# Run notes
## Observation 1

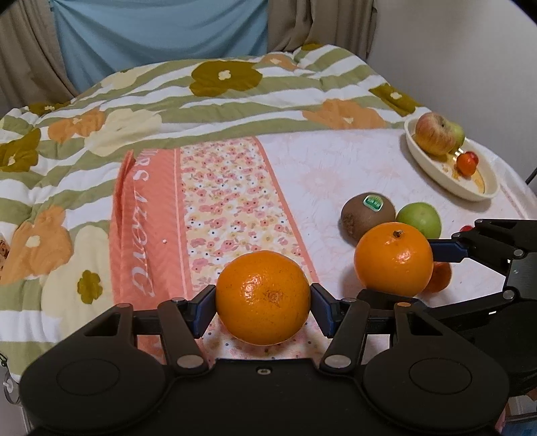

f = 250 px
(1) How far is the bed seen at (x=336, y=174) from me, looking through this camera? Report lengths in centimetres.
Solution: 30
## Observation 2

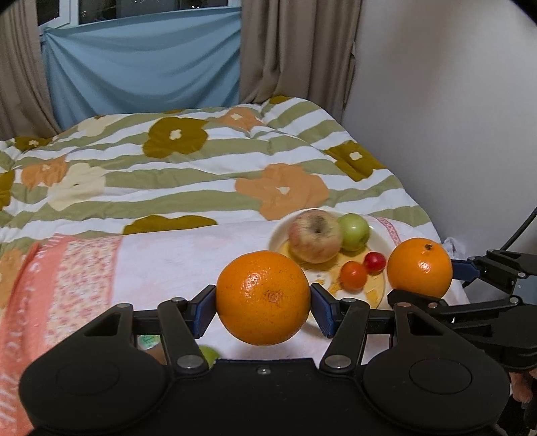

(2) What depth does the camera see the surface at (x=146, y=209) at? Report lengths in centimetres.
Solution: 66
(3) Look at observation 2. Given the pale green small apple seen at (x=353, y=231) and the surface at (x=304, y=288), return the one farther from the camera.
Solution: pale green small apple seen at (x=353, y=231)
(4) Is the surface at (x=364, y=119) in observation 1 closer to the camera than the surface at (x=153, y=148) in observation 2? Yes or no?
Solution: Yes.
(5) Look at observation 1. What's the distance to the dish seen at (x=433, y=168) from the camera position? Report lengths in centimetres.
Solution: 28
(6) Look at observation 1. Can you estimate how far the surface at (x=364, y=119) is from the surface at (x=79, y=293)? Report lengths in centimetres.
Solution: 90
